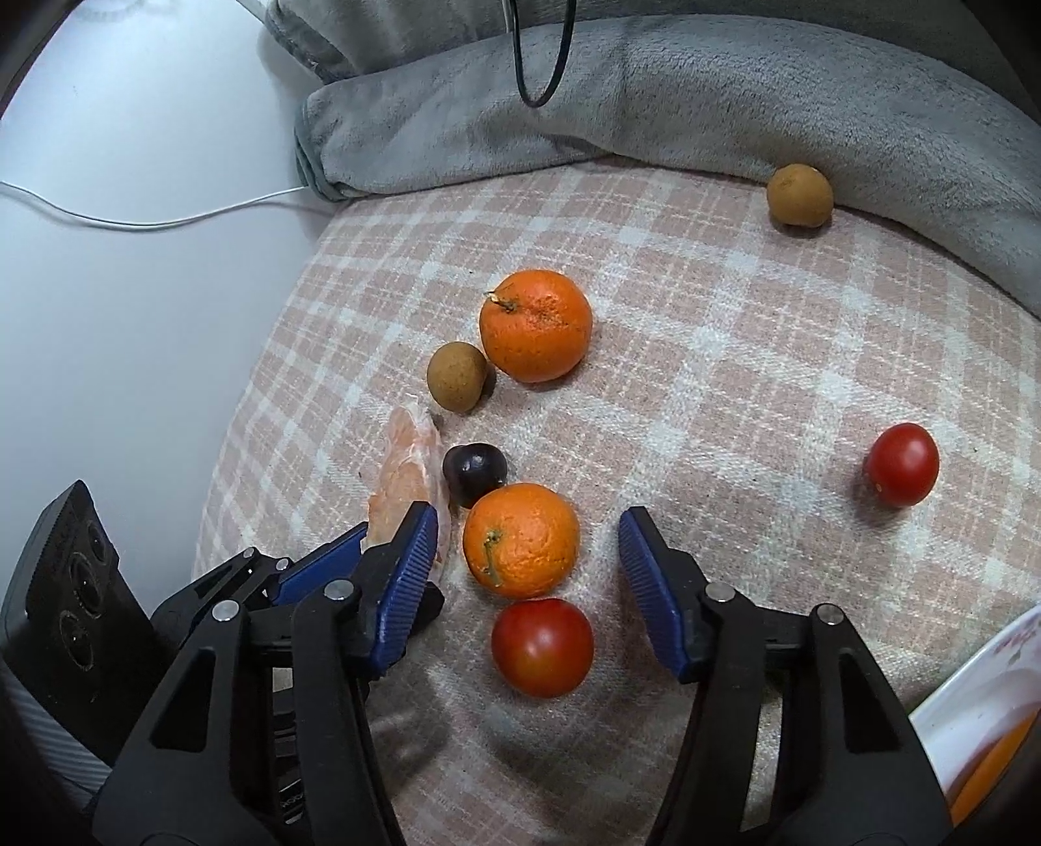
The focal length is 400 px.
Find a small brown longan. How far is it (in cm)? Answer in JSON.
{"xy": [457, 376], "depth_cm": 15.1}
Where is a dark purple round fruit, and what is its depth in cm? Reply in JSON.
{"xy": [473, 474], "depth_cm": 13.4}
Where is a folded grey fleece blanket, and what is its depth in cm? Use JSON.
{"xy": [651, 98], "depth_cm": 12.4}
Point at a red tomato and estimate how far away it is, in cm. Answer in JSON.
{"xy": [542, 648], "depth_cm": 9.7}
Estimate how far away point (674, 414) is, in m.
0.127
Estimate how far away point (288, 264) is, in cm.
29.7
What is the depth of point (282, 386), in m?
0.241
